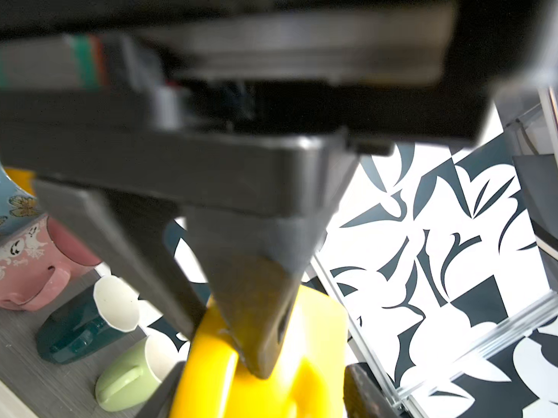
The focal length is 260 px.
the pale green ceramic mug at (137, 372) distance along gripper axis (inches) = 7.0
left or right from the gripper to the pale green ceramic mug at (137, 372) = left
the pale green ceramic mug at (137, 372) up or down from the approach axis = down
